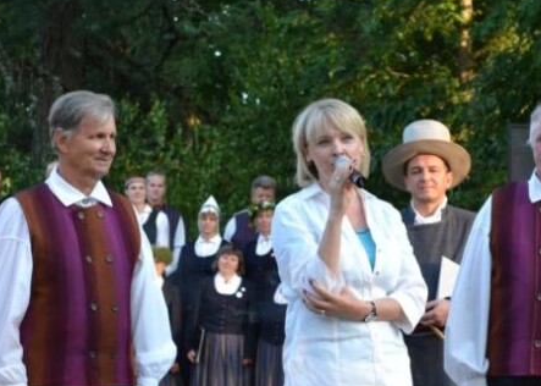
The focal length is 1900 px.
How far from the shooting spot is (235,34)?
2521 cm

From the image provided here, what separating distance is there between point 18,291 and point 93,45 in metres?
21.7

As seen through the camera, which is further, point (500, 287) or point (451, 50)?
point (451, 50)

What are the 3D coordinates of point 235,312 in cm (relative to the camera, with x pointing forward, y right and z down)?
(1505, -28, 94)

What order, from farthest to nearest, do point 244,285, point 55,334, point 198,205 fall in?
point 198,205 > point 244,285 > point 55,334

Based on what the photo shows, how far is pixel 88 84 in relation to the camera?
89.9ft

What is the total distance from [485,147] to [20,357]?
1461 cm

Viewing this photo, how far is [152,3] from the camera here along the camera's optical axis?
2495 centimetres

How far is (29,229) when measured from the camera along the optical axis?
5.82m

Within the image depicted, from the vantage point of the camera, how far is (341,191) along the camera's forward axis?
5.60 metres

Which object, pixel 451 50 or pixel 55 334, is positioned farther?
pixel 451 50

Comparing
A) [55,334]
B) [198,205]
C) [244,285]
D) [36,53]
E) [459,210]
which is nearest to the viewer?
[55,334]

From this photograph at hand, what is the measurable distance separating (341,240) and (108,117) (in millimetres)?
831

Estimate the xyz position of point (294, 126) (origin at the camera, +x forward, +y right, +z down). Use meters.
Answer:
(5.97, 0.08, -0.21)

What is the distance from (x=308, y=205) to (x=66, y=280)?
0.78 m

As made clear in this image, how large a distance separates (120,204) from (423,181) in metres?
2.00

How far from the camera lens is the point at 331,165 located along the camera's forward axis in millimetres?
5808

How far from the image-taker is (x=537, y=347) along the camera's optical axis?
623cm

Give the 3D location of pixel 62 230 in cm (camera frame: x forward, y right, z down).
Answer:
(586, -64, 11)

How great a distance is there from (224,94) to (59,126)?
73.1ft

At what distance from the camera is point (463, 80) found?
2730cm

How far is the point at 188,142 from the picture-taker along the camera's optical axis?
71.6 ft
